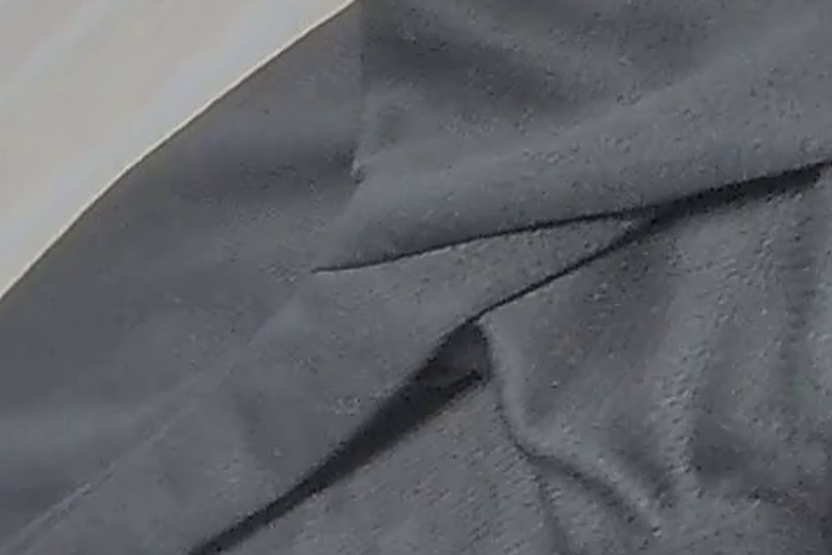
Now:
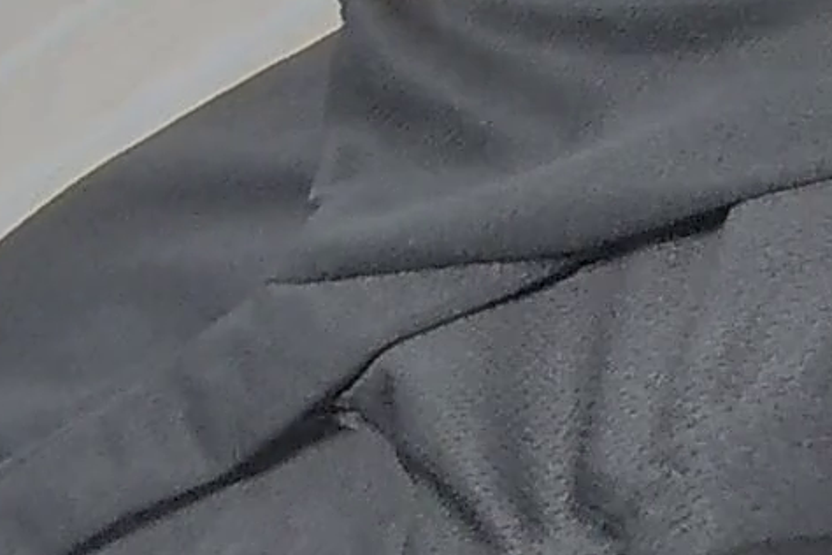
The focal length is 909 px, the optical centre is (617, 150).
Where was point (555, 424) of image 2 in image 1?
[680, 399]
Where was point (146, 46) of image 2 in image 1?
[174, 30]
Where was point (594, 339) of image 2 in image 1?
[707, 299]
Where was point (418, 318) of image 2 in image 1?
[494, 291]
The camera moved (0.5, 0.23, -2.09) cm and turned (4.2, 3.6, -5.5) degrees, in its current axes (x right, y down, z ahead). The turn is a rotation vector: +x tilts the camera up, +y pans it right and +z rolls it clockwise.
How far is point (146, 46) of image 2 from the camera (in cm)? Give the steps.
Same point in image 1: (174, 30)
Lens distortion: too large to triangulate
Depth ≈ 27.7 cm
